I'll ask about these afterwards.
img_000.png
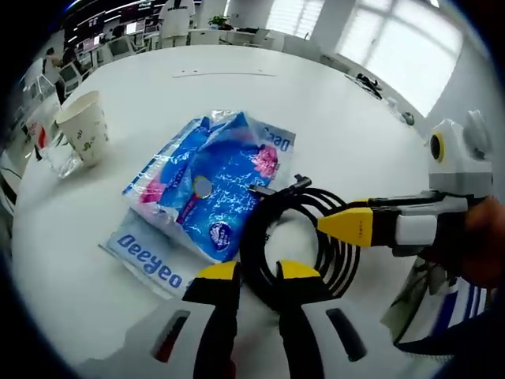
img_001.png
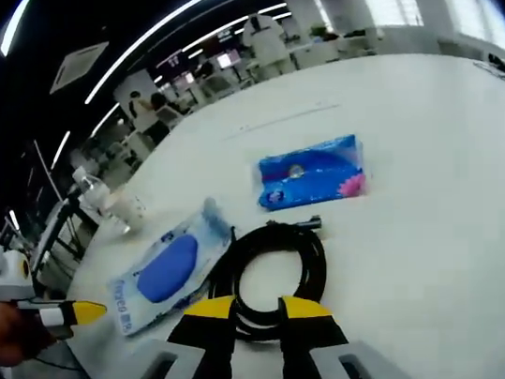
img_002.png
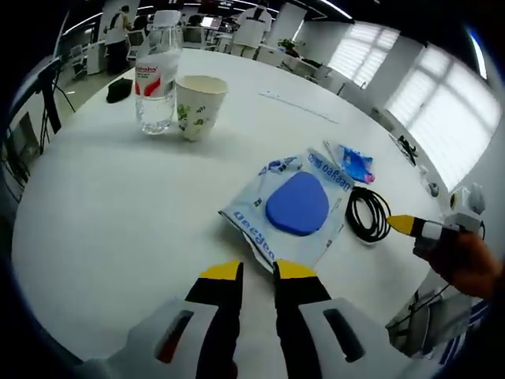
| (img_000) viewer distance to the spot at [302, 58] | 89.4 cm |
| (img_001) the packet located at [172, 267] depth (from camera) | 21.4 cm |
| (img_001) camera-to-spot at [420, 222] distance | 13.2 cm |
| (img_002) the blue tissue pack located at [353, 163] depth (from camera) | 34.4 cm |
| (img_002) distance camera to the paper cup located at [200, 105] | 17.1 cm |
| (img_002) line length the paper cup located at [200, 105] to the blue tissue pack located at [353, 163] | 34.1 cm |
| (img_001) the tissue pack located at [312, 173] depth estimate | 23.6 cm |
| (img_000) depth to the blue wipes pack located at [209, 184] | 14.1 cm |
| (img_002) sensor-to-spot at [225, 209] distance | 14.9 cm |
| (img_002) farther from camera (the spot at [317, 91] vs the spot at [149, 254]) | the spot at [317, 91] |
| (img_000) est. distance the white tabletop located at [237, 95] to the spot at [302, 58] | 101.9 cm |
